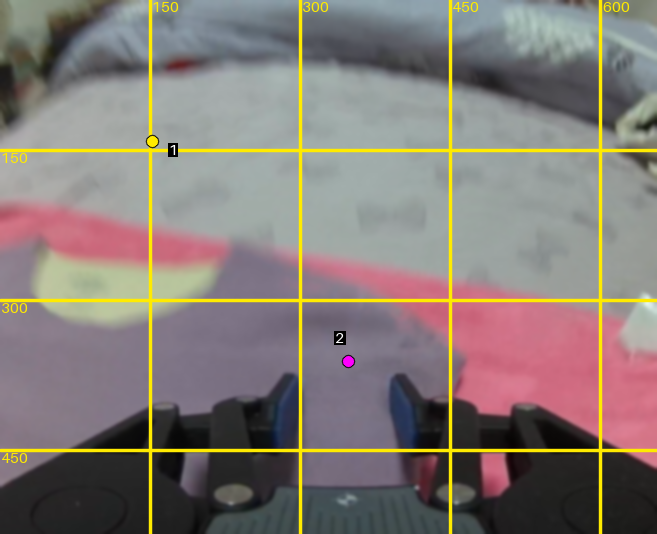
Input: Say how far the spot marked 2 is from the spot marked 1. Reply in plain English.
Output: 356 mm
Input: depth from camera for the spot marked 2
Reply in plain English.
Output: 169 mm.
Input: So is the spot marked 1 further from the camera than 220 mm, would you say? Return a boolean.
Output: true
